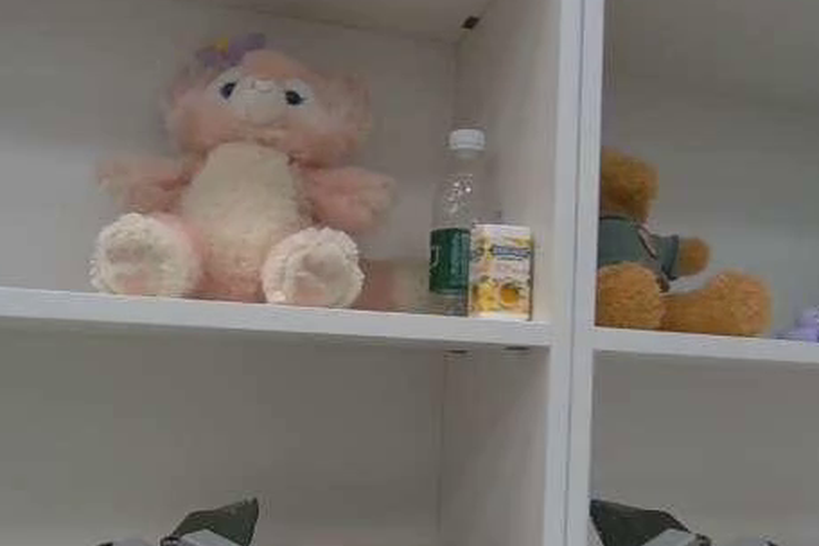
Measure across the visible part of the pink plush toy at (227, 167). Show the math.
Actual span ≈ 23.3 cm
Edge pixels: (115, 160), (389, 178)
Span in the image = √((389 - 115)² + (178 - 160)²) = 275 px
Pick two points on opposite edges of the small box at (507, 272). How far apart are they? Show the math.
Actual span ≈ 4.9 cm
Edge pixels: (469, 272), (530, 272)
Span in the image = 530 - 469 = 61 px
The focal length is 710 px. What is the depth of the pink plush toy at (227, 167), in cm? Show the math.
Distance = focal length · actual span / span in the image = 710 · 23.3 / 275 = 60.2 cm
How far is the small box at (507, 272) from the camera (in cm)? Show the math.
Distance = focal length · actual span / span in the image = 710 · 4.9 / 61 = 57.0 cm
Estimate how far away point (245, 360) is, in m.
0.71
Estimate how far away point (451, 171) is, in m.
0.64
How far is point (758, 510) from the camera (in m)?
0.88
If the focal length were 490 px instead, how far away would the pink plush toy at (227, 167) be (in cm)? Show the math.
Distance = focal length · actual span / span in the image = 490 · 23.3 / 275 = 41.5 cm
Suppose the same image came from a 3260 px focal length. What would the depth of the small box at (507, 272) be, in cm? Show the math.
Distance = focal length · actual span / span in the image = 3260 · 4.9 / 61 = 261.9 cm
